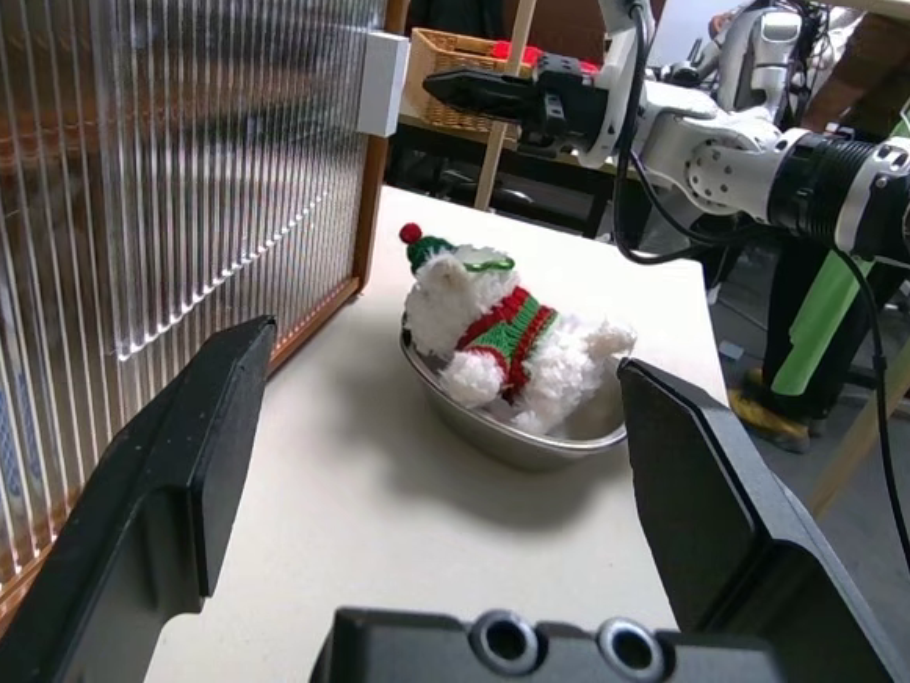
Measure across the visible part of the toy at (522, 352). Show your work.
Real size ≈ 12.7 cm
Edge pixels: (414, 287), (594, 395)
Size in pixels = √((594 - 414)² + (395 - 287)²) = 210 px
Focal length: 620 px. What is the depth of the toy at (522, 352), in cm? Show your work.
Depth = focal length × real size / size in pixels = 620 × 12.7 / 210 = 37.5 cm
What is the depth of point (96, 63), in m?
0.18
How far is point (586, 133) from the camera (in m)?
0.39
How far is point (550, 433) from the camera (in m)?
0.38
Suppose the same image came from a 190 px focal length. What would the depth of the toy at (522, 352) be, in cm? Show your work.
Depth = focal length × real size / size in pixels = 190 × 12.7 / 210 = 11.5 cm
